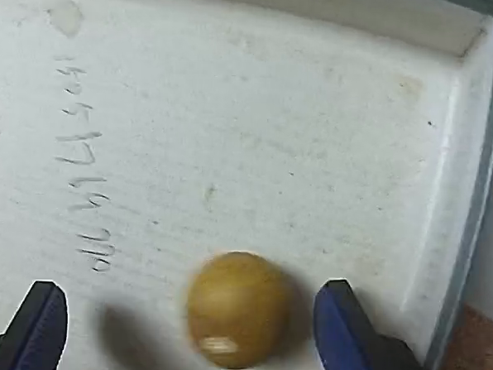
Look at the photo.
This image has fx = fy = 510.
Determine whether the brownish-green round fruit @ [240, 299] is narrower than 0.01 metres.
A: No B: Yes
A: No
